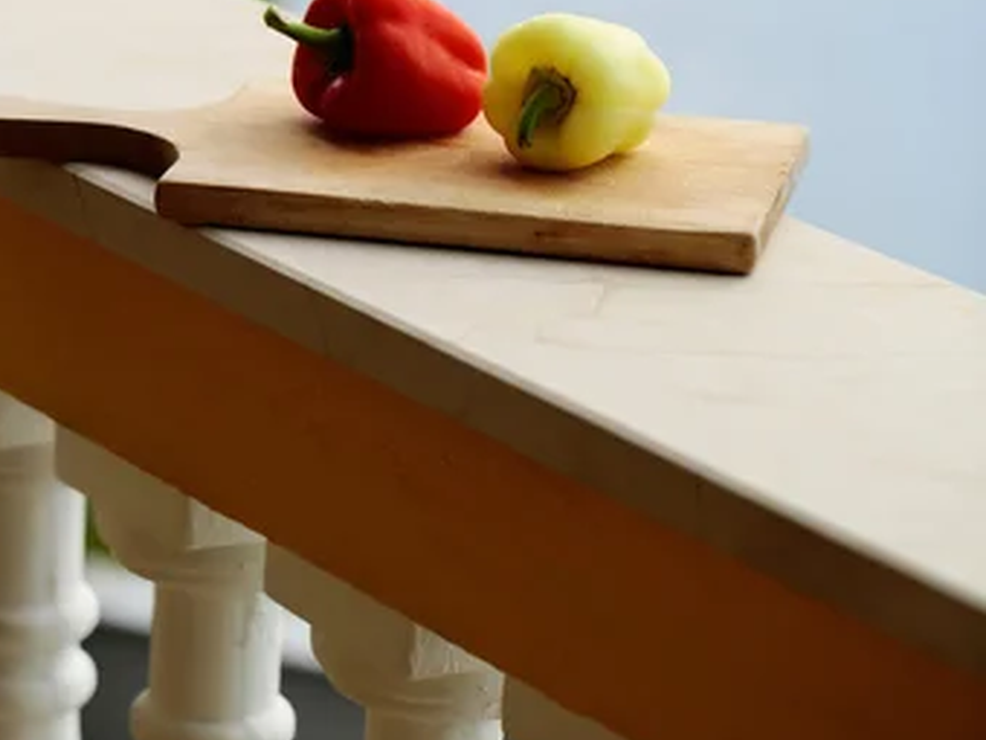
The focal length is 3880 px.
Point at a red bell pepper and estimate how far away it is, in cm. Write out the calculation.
Position in the image: (384, 62)
Edge pixels: (265, 18), (479, 94)
Span in the image = √((479 − 265)² + (94 − 18)²) = 227 px
Real span ≈ 9.7 cm
Depth = focal length × real span / span in the image = 3880 × 9.7 / 227 = 165.8 cm
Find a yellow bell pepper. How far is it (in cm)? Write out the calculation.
Position in the image: (572, 91)
Edge pixels: (482, 100), (671, 82)
Span in the image = √((671 − 482)² + (100 − 82)²) = 190 px
Real span ≈ 7.8 cm
Depth = focal length × real span / span in the image = 3880 × 7.8 / 190 = 159.3 cm
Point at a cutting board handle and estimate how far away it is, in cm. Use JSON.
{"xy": [53, 132], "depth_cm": 160.0}
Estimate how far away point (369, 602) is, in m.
1.547
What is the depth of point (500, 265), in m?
1.519
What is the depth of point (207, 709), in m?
1.672
